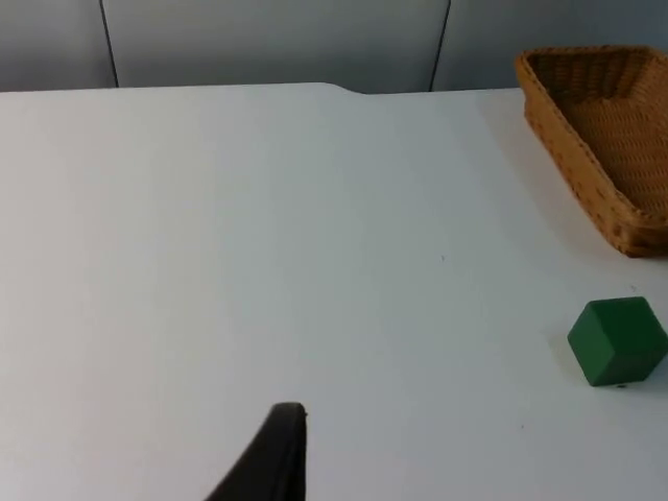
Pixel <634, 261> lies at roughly 61.5 centimeters from the camera.
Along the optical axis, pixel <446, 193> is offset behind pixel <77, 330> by 14.5 centimeters.
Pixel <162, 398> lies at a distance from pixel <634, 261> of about 44.6 centimeters.
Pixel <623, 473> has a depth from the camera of 46.9 centimeters.
